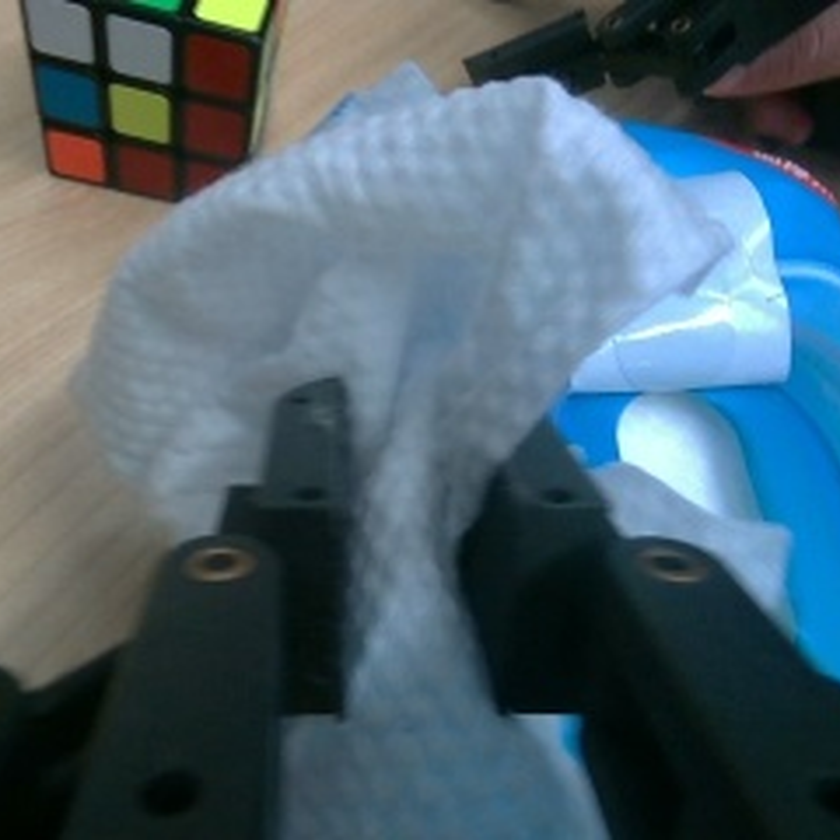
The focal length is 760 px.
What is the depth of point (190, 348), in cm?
11.1
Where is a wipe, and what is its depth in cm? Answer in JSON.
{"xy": [425, 253], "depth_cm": 9.0}
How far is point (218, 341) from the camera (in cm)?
10.9
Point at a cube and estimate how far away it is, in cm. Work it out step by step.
Location: (152, 68)
Endpoints: (36, 99), (264, 99)
Size in the image = 264 - 36 = 228 px
True size ≈ 5.8 cm
Depth = focal length · true size / size in the image = 760 · 5.8 / 228 = 19.3 cm
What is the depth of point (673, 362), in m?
0.132
